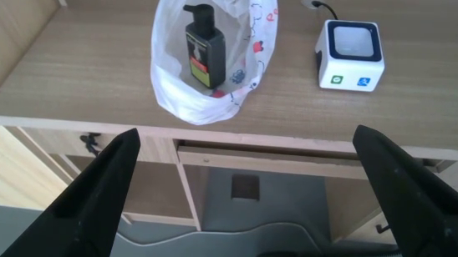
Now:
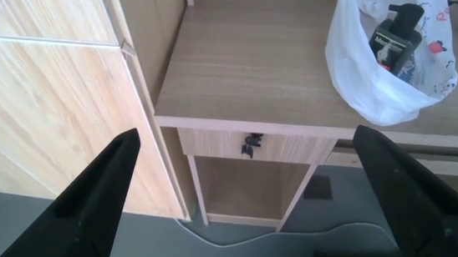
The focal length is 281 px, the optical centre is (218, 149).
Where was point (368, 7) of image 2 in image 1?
[227, 7]
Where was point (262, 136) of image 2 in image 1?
[99, 135]
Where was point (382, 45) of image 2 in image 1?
[193, 45]
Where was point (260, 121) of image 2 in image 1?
[81, 120]
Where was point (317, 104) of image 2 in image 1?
[142, 103]
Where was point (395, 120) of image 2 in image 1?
[197, 119]
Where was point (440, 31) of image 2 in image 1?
[267, 31]
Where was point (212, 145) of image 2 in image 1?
[63, 144]
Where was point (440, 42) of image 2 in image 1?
[261, 42]
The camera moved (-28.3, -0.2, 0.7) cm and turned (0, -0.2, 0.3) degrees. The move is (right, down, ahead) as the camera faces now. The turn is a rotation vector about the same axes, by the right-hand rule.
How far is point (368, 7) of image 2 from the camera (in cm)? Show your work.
In image 1: (227, 7)
Lens distortion: small
Corrected for the turn = (227, 7) rotated by (0, 0.2, -0.3) degrees = (227, 7)
Parallax in x = 227 - 368 = -141 px
Pixels from centre = 227 - 218 = 9 px
Depth = (focal length * move right - pixels from centre * move ahead) / parallax = (281 * (-28.3) - 9 * 0.7) / (-141) = (-7952.3 - 6.3) / (-141) = -7958.6 / (-141) = 56.4 cm
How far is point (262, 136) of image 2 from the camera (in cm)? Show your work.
In image 1: (99, 135)
Lens distortion: small
Corrected for the turn = (99, 135) rotated by (0, 0.2, -0.3) degrees = (100, 136)
Parallax in x = 100 - 262 = -162 px
Pixels from centre = 100 - 218 = -118 px
Depth = (focal length * move right - pixels from centre * move ahead) / parallax = (281 * (-28.3) - (-118) * 0.7) / (-162) = (-7952.3 - (-82.6)) / (-162) = -7869.7 / (-162) = 48.6 cm
